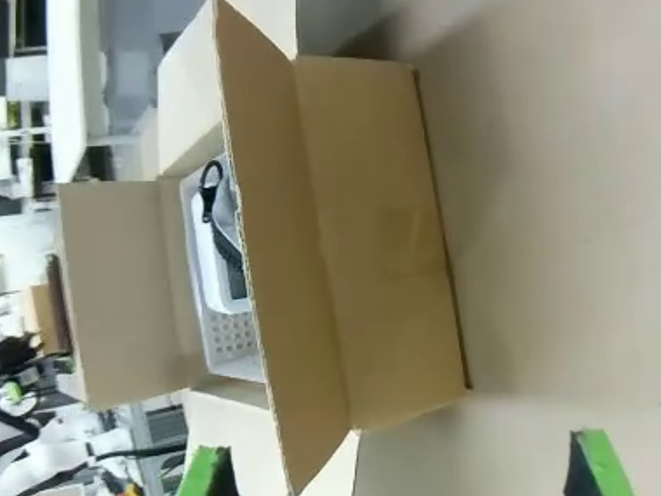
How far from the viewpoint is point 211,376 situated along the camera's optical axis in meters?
0.701

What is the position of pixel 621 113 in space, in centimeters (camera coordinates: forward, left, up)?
(31.3, -15.7, 7.5)

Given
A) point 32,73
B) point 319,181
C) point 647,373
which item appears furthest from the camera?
point 32,73

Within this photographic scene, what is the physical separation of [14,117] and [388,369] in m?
5.075

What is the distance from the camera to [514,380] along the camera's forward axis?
0.407 metres

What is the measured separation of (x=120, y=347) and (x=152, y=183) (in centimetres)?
19.1

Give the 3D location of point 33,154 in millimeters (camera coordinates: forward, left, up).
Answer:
(4539, 2327, 747)

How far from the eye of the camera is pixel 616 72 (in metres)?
0.311

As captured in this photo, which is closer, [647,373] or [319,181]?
[647,373]

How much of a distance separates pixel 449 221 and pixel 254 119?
0.572ft

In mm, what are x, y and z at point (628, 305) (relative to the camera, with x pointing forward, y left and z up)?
(325, -167, -31)

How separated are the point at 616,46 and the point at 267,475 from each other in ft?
1.346

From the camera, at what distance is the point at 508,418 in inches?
16.34

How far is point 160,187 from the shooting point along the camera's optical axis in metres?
0.718

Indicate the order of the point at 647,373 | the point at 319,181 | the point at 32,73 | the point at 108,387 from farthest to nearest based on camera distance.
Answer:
the point at 32,73 > the point at 108,387 > the point at 319,181 > the point at 647,373

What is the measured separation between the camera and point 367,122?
0.429 meters

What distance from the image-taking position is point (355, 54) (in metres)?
0.515

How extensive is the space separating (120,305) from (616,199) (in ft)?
1.758

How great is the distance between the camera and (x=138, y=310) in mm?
687

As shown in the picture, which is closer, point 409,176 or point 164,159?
point 409,176

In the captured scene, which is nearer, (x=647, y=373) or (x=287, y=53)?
(x=647, y=373)

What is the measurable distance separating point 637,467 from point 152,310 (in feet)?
1.762

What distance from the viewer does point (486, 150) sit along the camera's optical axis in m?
0.405
